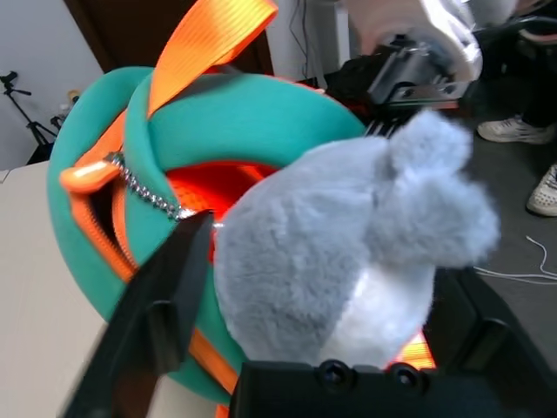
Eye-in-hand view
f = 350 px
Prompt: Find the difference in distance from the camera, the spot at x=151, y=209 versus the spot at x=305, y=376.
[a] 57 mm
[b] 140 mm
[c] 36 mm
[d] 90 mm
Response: [a]

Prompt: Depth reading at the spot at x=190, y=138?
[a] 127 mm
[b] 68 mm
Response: [a]

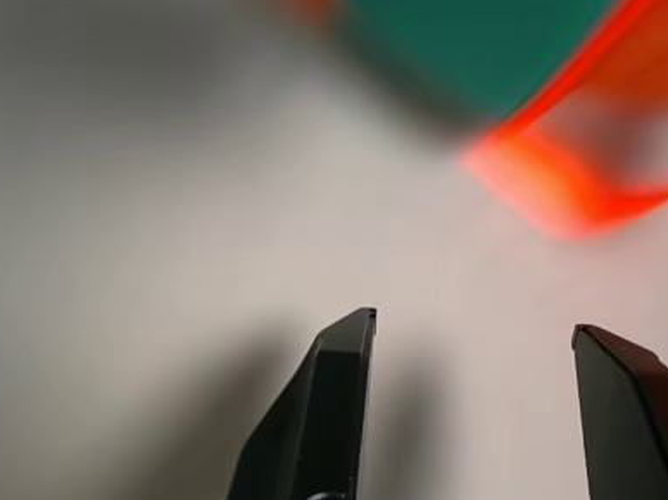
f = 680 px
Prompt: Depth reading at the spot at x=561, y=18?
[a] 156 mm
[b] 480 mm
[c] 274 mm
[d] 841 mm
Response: [a]

